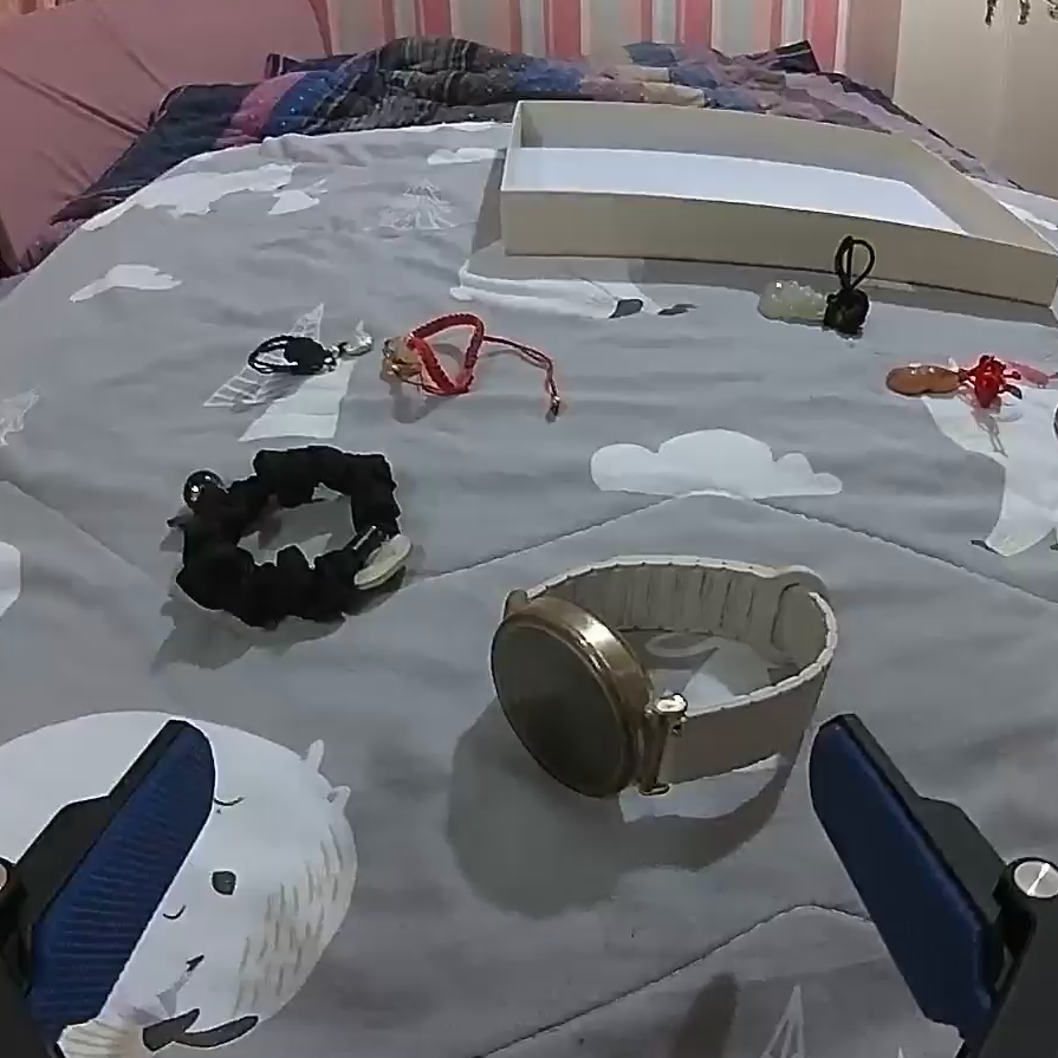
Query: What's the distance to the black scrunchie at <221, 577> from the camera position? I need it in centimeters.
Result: 17.9 cm
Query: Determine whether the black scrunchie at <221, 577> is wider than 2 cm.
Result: Yes
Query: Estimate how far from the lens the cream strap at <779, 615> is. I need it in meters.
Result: 0.169 m
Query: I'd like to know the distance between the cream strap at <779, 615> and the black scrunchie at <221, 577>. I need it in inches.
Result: 5.5 in
